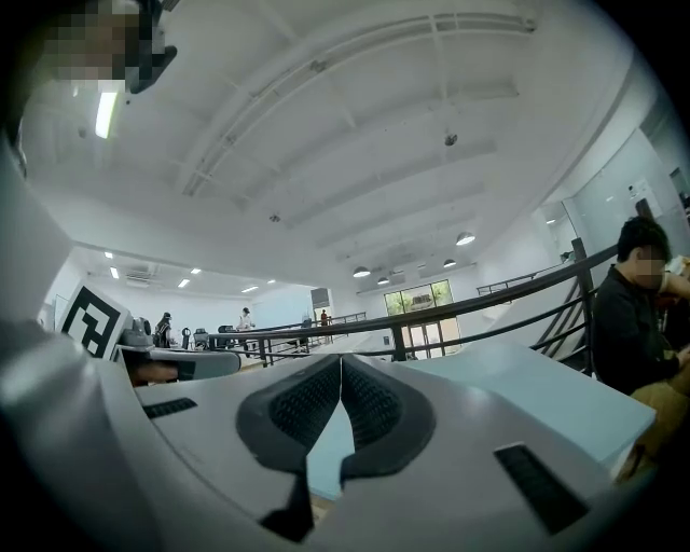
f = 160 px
Of the surface at x=312, y=124 and the surface at x=430, y=369, which lies nearer to the camera? surface at x=430, y=369
Which one is farther, camera-wise: the surface at x=205, y=218 or the surface at x=250, y=228? surface at x=250, y=228
Find the depth of the surface at x=480, y=181. Answer in metres. No need to be exact. 3.3
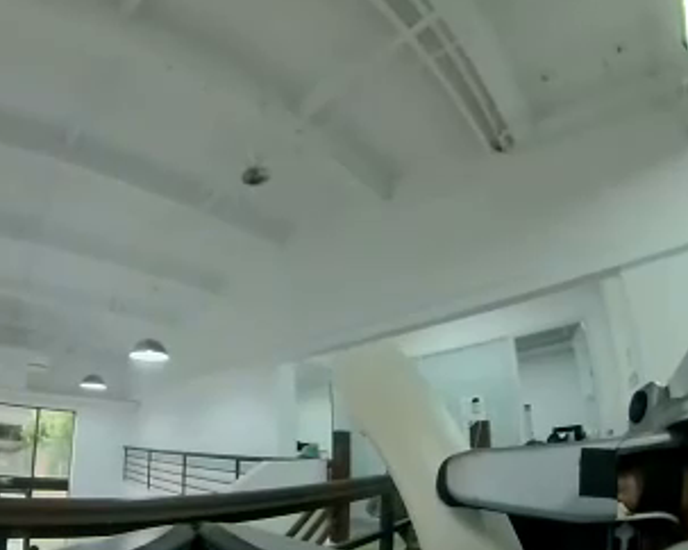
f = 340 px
Of the surface at x=76, y=278 and the surface at x=473, y=469, which lies nearer to the camera? surface at x=473, y=469
Which one is farther, camera-wise: the surface at x=375, y=305 or the surface at x=216, y=319? surface at x=216, y=319
Find the depth of the surface at x=225, y=126. Answer in metres. No need to be exact. 3.0
